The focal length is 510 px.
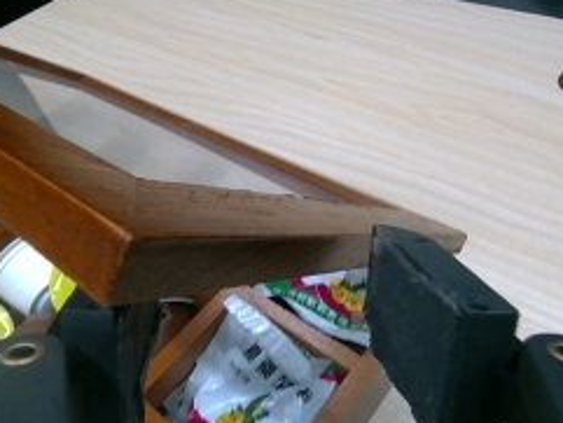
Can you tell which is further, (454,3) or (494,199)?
(454,3)

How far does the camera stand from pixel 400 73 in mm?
418

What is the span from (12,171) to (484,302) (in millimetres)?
67

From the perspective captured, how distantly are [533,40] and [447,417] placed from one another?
439 mm

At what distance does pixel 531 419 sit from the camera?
0.064 metres

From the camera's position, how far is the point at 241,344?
203 millimetres

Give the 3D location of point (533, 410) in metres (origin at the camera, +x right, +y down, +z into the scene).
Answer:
(0.030, 0.024, 0.063)

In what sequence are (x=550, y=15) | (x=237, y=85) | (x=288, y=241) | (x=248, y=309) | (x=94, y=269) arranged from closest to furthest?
(x=94, y=269), (x=288, y=241), (x=248, y=309), (x=237, y=85), (x=550, y=15)

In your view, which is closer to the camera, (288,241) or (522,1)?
(288,241)

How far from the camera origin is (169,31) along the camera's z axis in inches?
19.59

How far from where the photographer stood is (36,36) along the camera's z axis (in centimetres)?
51.8

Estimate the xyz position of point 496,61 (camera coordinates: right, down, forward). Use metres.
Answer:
(0.165, -0.116, 0.421)

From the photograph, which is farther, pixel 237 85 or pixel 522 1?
pixel 522 1

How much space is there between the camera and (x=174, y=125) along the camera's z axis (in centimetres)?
29.3

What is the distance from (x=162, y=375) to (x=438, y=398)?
0.139 metres

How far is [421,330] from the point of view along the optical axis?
0.259ft

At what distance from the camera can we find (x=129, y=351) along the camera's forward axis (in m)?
0.072

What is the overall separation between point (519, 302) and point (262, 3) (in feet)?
1.277

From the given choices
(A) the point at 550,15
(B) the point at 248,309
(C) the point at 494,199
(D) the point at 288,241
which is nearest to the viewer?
(D) the point at 288,241

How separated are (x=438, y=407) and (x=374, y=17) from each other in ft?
1.525

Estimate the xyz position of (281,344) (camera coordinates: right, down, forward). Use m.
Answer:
(-0.001, 0.052, 0.199)

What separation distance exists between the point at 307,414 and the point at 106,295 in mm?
146

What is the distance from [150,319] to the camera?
0.272ft
